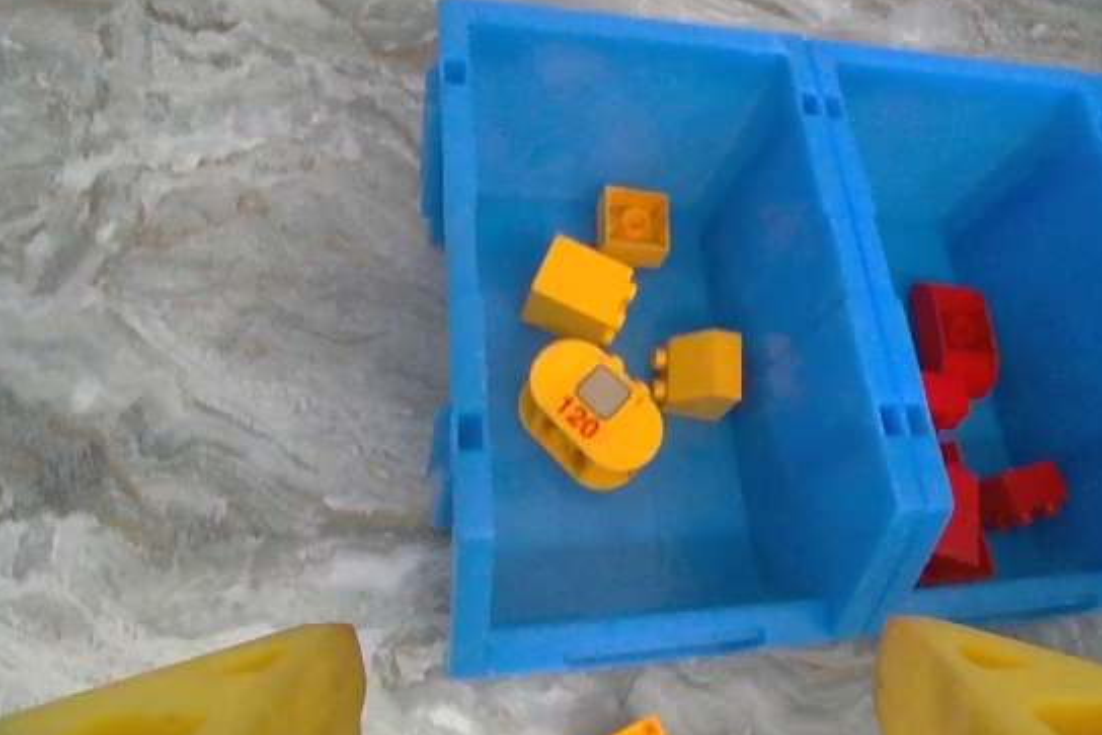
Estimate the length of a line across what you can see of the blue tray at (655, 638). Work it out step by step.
True span: about 24.3 cm
Edges: (833, 43), (833, 640)
Span in the image = 640 - 43 = 597 px
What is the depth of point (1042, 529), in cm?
39.0
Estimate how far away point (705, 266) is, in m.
0.409
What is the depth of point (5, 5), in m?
0.376
